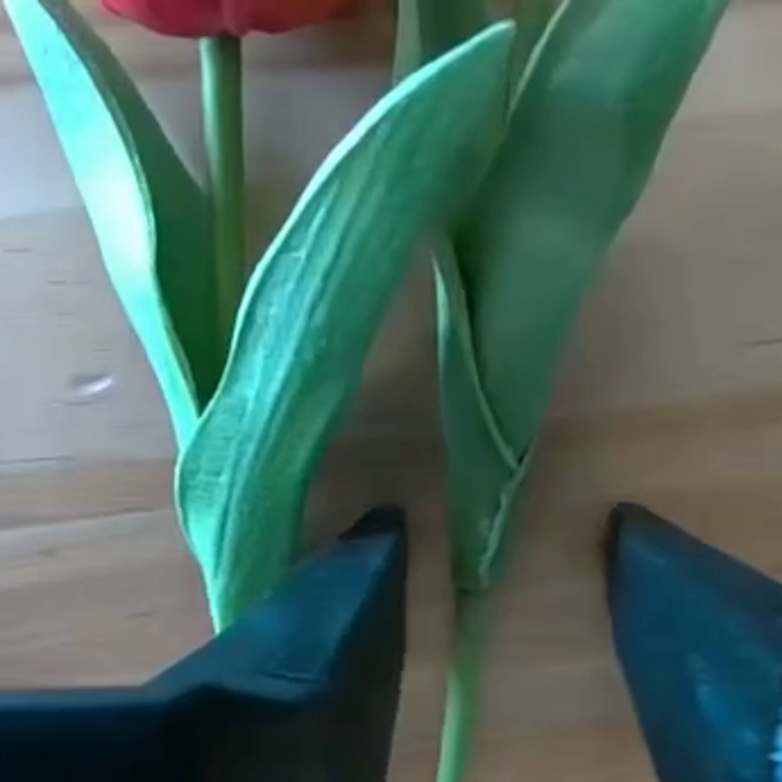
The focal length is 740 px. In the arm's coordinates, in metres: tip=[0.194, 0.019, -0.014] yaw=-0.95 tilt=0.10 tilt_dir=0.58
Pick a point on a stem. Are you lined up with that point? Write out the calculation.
Stem: pixel (223, 114)
Going straight down, the gripper lands at: (523, 533)
Error right in the picture ≈ -0.038 m
Error up in the picture ≈ 0.058 m
Picture right, in the arm's axes = (cos(yaw), sin(yaw)) = (cos(-0.95), sin(-0.95)) = (0.582, -0.813)
Picture up, in the arm's axes = (-sin(yaw), cos(yaw)) = (0.813, 0.582)
Move = error right × picture right + error up × picture up = -0.038 × (0.582, -0.813) + 0.058 × (0.813, 0.582) = (0.025, 0.065) m
Target = tip + move = (0.194, 0.019) + (0.025, 0.065) = (0.219, 0.084) m
Distance to move = √(0.025² + 0.065²) = 0.070 m
Lined up (within 0.02 m)? 0.070 ≥ 0.02, so no
